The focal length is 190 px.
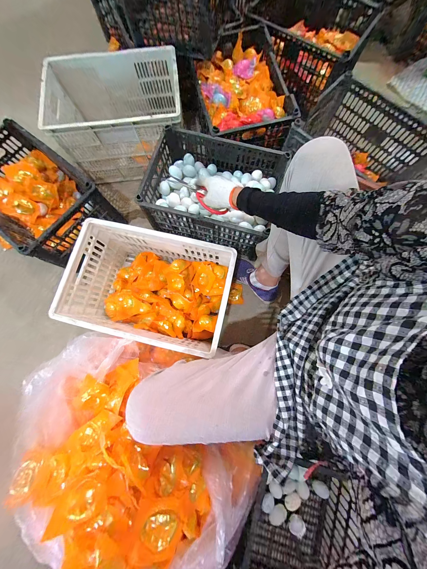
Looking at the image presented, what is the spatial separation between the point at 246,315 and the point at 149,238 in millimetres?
459

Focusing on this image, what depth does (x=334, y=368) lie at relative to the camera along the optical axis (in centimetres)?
22.6

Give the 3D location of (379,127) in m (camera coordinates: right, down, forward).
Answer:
(0.607, -0.573, 0.693)

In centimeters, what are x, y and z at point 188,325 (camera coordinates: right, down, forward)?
(-9.0, 14.6, 68.2)

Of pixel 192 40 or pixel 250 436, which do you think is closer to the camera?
pixel 250 436

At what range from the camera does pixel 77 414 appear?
17.34 inches

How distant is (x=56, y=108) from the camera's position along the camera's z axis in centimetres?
69.3

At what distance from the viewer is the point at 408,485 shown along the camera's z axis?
150 millimetres

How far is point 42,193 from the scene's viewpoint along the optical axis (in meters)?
0.699

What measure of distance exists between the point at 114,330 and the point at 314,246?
0.535 metres

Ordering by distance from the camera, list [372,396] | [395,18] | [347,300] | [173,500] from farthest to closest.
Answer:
[395,18] > [173,500] > [347,300] > [372,396]

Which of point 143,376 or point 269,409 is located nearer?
point 269,409

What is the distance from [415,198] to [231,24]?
3.360 ft

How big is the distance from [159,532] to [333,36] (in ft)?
5.249

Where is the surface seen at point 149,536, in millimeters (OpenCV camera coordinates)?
(-108, 424, 319)

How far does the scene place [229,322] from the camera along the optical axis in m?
0.753

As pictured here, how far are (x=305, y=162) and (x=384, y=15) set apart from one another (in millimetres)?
1054

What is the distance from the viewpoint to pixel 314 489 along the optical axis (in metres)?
0.596

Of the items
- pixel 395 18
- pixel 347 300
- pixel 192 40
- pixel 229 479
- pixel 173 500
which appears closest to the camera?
pixel 347 300

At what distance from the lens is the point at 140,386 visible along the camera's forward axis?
35.6 cm

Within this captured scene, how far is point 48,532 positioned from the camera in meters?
0.303

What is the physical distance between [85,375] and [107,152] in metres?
0.797

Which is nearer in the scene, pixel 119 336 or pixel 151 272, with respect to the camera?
pixel 119 336
